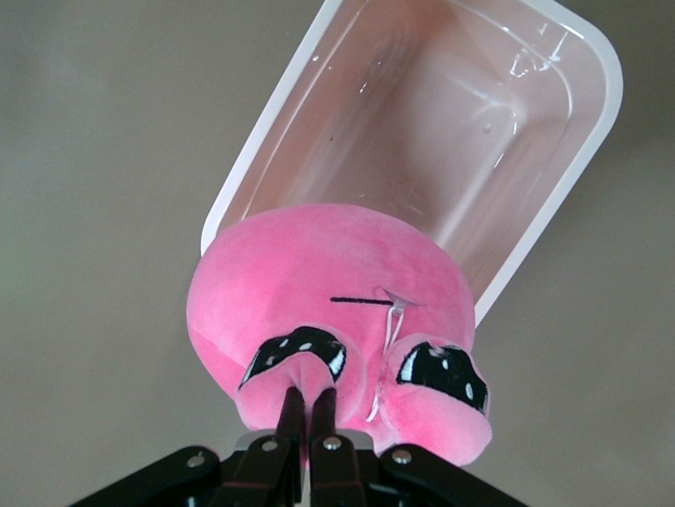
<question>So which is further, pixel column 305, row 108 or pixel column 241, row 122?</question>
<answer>Between pixel column 305, row 108 and pixel column 241, row 122, the more distant from the lens is pixel column 241, row 122.</answer>
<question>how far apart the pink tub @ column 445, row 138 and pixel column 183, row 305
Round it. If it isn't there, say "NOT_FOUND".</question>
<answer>Between the pink tub @ column 445, row 138 and pixel column 183, row 305, the distance is 36cm.</answer>
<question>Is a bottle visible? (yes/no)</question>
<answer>No.</answer>
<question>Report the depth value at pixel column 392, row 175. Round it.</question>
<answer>Looking through the camera, pixel column 392, row 175 is about 47cm away.</answer>
